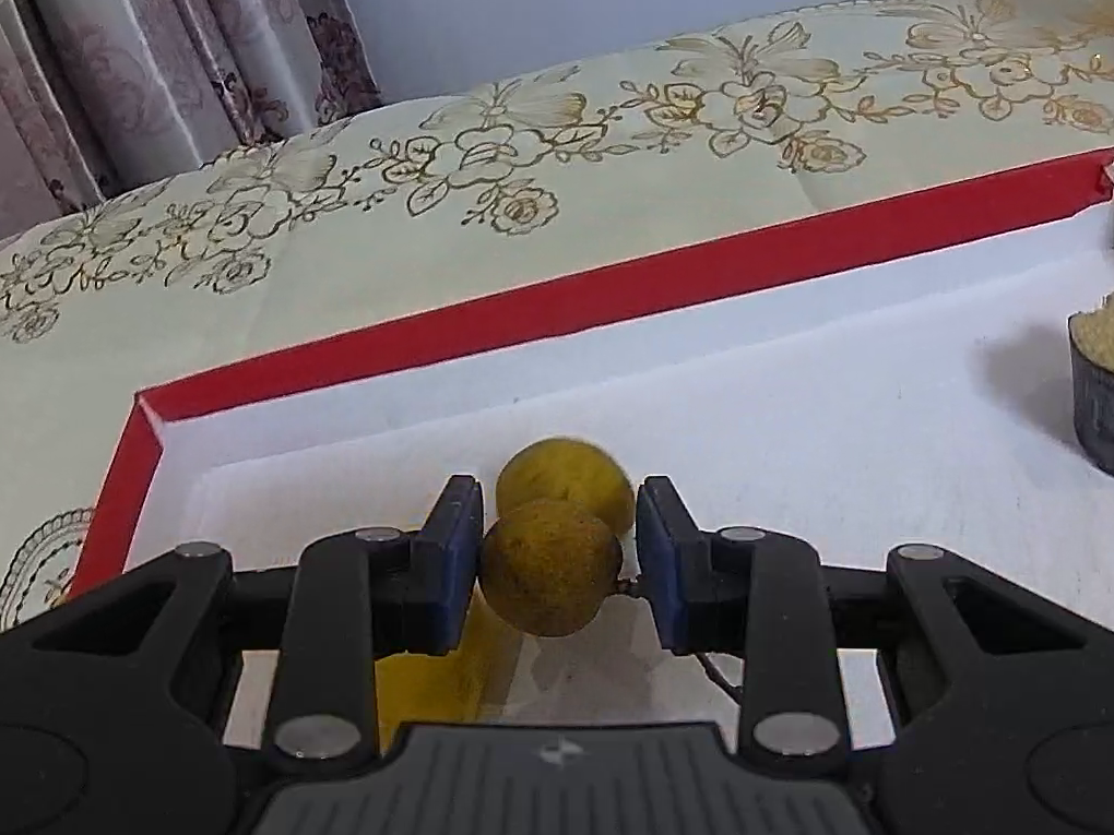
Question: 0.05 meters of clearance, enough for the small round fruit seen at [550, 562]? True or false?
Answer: True.

